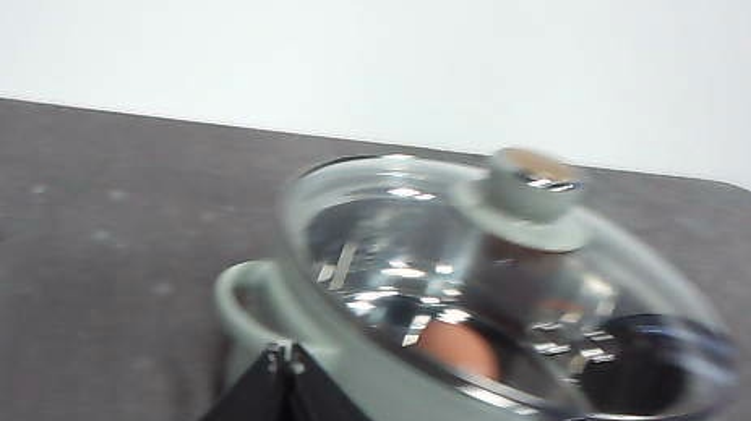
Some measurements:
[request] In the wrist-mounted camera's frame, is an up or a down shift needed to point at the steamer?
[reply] Down.
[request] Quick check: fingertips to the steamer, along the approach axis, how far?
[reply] ~5.1 inches.
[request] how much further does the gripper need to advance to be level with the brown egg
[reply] ~9.2 inches.
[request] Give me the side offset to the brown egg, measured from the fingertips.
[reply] Right 3.7 inches.
